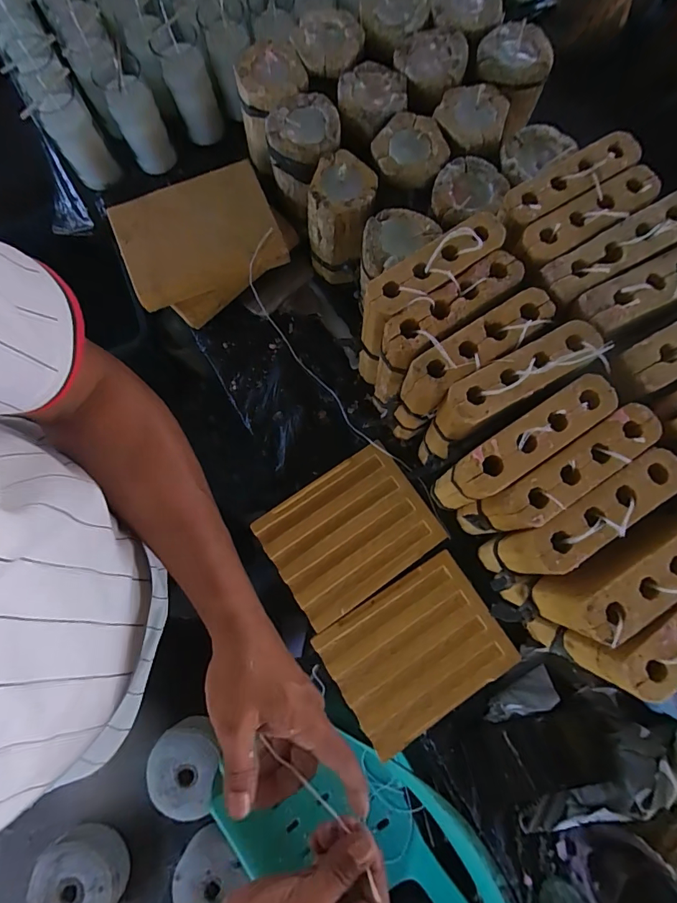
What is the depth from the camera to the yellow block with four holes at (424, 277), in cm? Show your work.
Edge pixels: (361, 339), (497, 217)
Real size parallel to the image plane ≈ 20.7 cm
Size in the image = √((497 - 361)² + (339 - 217)²) = 183 px
Focal length ≈ 430 px
Distance = focal length × real size / size in the image = 430 × 20.7 / 183 = 48.6 cm
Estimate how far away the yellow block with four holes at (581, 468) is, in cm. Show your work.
Edge pixels: (489, 527), (655, 418)
Real size parallel to the image plane ≈ 20.0 cm
Size in the image = √((655 - 489)² + (527 - 418)²) = 199 px
Distance = focal length × real size / size in the image = 430 × 20.0 / 199 = 43.2 cm
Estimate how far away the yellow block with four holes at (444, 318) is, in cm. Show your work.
Edge pixels: (382, 356), (515, 258)
Real size parallel to the image plane ≈ 17.5 cm
Size in the image = √((515 - 382)² + (356 - 258)²) = 165 px
Distance = focal length × real size / size in the image = 430 × 17.5 / 165 = 45.6 cm
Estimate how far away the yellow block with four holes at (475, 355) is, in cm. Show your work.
Edge pixels: (403, 403), (546, 293)
Real size parallel to the image plane ≈ 19.1 cm
Size in the image = √((546 - 403)² + (403 - 293)²) = 180 px
Distance = focal length × real size / size in the image = 430 × 19.1 / 180 = 45.6 cm
